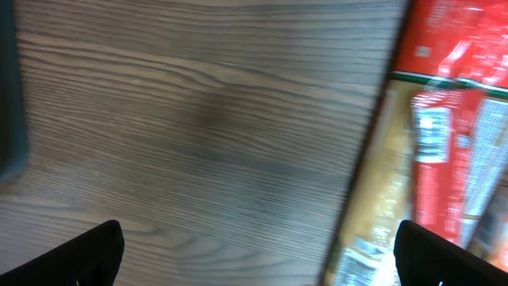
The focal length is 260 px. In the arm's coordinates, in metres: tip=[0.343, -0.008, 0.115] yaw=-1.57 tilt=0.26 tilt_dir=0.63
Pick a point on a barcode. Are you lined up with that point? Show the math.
Barcode: pixel (431, 117)
Where the gripper would land: (276, 148)
Offset right in the picture ≈ 0.092 m
Offset up in the picture ≈ 0.035 m
Picture right, in the arm's axes = (cos(yaw), sin(yaw)) = (cos(-1.57), sin(-1.57)) = (0.001, -1.000)
Picture up, in the arm's axes = (-sin(yaw), cos(yaw)) = (1.000, 0.001)
Move = offset right × picture right + offset up × picture up = 0.092 × (0.001, -1.000) + 0.035 × (1.000, 0.001) = (0.035, -0.092) m
Target = tip + move = (0.343, -0.008) + (0.035, -0.092) = (0.378, -0.100) m
Distance to move = √(0.035² + (-0.092)²) = 0.098 m
Lined up (within 0.02 m)? 0.098 ≥ 0.02, so no
